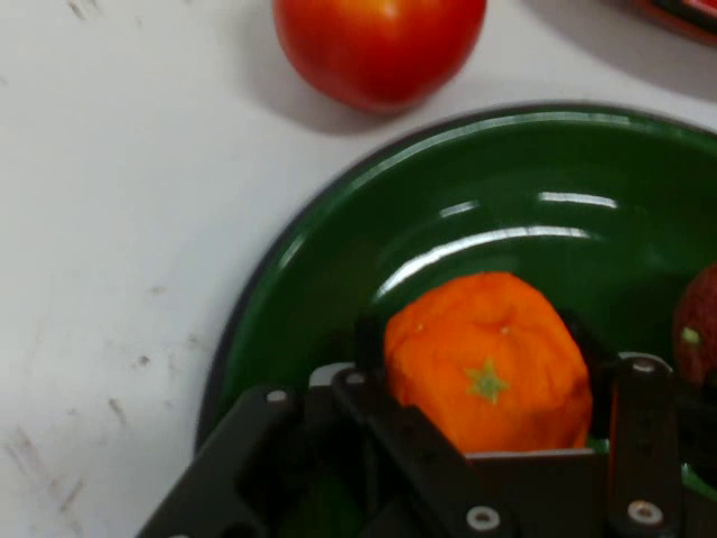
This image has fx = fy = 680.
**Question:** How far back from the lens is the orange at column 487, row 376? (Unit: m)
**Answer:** 0.157 m.

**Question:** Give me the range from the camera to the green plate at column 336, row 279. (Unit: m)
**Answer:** 0.216 m.

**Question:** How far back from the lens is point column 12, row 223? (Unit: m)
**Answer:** 0.234 m.

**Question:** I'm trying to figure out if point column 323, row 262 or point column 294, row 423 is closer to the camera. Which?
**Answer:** Point column 294, row 423.

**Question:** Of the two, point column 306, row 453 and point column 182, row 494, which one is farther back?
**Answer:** Point column 306, row 453.

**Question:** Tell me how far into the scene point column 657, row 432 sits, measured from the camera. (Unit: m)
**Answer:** 0.116 m.

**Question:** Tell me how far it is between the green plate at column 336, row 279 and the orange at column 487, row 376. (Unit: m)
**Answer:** 0.073 m.

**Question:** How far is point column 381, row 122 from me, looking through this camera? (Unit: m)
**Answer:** 0.254 m.

